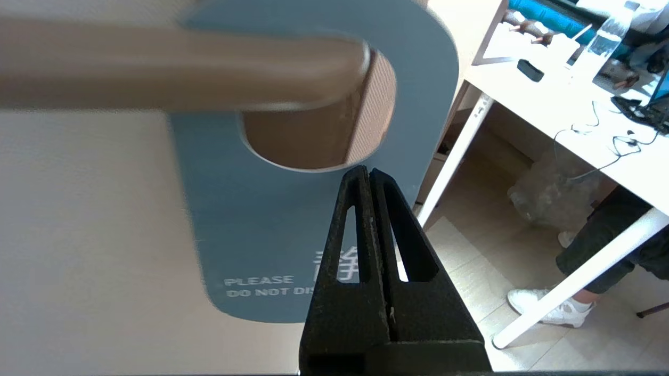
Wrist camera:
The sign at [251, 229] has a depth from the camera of 155 millimeters.
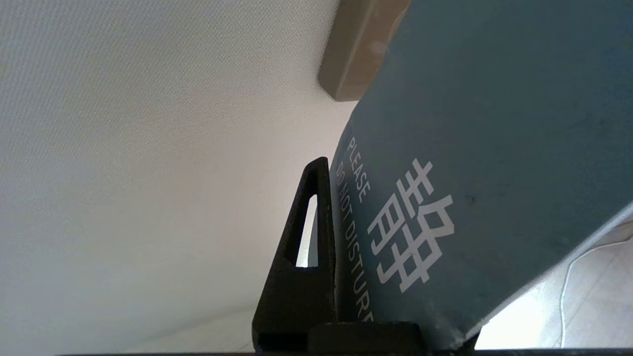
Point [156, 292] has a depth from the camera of 494 millimeters.
